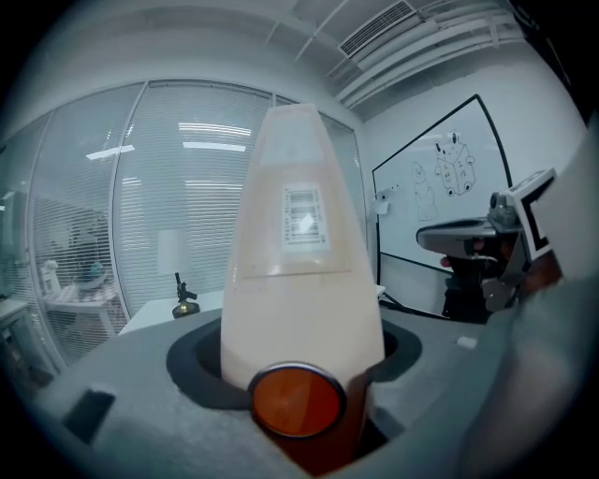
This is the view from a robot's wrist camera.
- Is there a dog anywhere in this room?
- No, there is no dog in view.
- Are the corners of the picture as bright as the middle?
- No, the corners fade to black around the rounded fisheye view.
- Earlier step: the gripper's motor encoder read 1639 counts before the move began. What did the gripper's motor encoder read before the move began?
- It read 1639 counts.
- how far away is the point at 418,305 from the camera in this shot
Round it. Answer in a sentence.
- I'd say 105 centimeters.
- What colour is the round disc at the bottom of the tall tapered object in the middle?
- Orange-red
